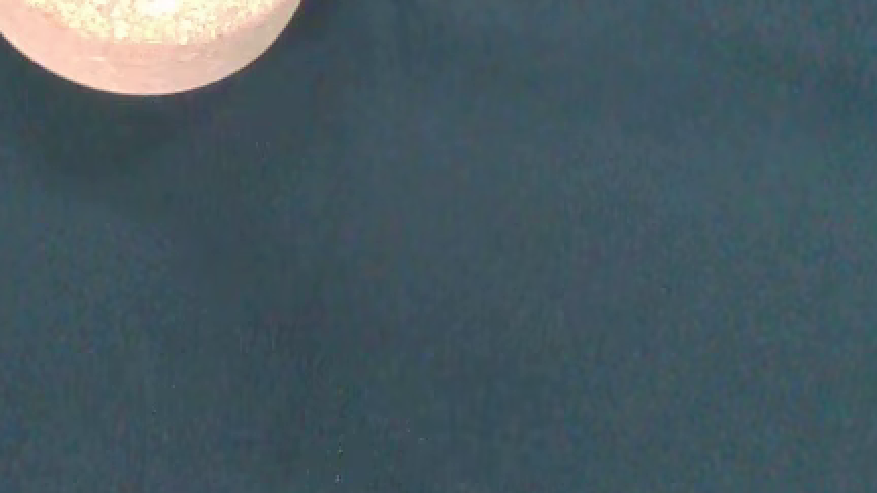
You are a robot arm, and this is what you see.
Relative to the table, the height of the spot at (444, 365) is 0.0 cm.
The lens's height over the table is 25.6 cm.
